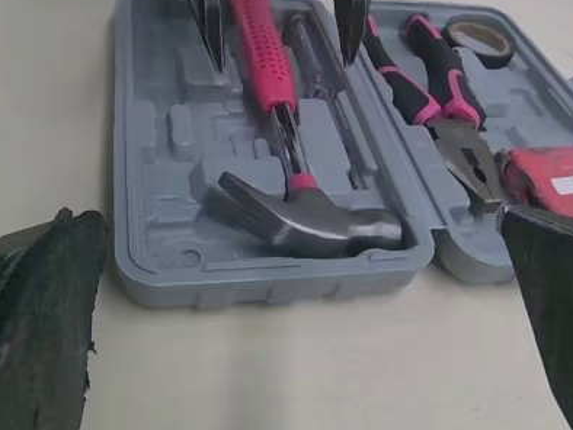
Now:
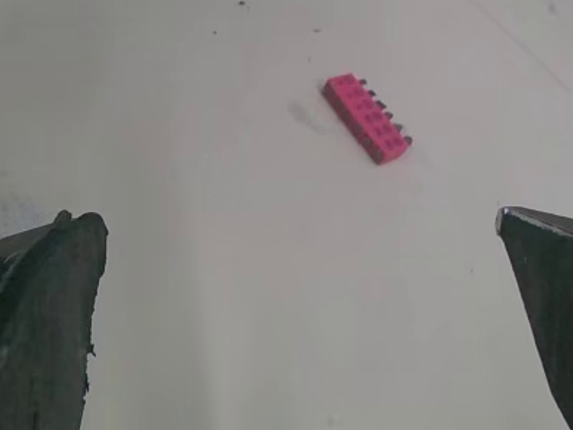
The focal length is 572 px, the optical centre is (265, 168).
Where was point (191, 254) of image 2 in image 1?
out of view
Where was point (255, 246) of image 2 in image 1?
out of view
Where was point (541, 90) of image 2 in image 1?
out of view
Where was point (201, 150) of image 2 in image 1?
out of view
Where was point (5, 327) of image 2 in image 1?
on the gripper
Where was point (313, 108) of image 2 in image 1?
out of view
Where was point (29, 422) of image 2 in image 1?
on the gripper
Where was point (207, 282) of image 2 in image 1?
out of view
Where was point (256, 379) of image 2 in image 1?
out of view
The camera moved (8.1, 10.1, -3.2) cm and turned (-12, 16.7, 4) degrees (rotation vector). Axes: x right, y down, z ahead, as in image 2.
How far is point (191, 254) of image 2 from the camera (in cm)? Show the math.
Match in image 1: out of view, so can't triangulate
Depth ~ 18.5 cm
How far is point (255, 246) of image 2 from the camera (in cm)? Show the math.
Match in image 1: out of view, so can't triangulate
Depth ~ 19.5 cm
